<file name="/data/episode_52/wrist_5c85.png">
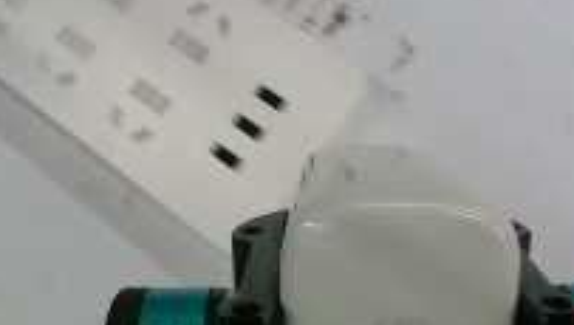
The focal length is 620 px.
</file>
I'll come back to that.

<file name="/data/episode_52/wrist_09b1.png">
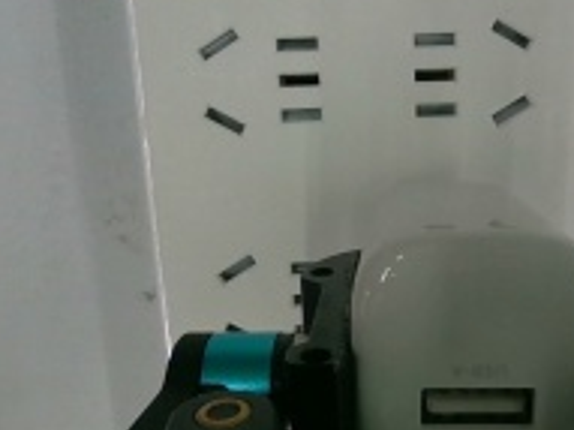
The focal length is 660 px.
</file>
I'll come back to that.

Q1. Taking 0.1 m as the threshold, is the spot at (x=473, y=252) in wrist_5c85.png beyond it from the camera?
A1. no

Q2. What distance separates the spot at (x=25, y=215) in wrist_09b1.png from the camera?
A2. around 0.164 m

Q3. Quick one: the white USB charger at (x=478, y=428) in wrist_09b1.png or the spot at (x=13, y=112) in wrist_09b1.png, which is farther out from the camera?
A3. the spot at (x=13, y=112) in wrist_09b1.png

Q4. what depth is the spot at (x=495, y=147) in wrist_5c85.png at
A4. around 0.246 m

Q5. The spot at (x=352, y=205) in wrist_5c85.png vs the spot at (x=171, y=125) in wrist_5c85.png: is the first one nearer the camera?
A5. yes

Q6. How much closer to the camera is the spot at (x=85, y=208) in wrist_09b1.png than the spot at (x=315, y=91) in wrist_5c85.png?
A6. 0.073 m

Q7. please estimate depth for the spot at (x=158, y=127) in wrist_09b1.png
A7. around 0.129 m

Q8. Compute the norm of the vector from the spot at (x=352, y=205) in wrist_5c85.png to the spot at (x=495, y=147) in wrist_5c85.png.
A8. around 0.188 m

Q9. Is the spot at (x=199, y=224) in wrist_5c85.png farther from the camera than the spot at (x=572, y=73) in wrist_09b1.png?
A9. yes

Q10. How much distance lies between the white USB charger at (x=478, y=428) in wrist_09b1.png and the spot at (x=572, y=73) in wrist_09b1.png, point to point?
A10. around 0.074 m

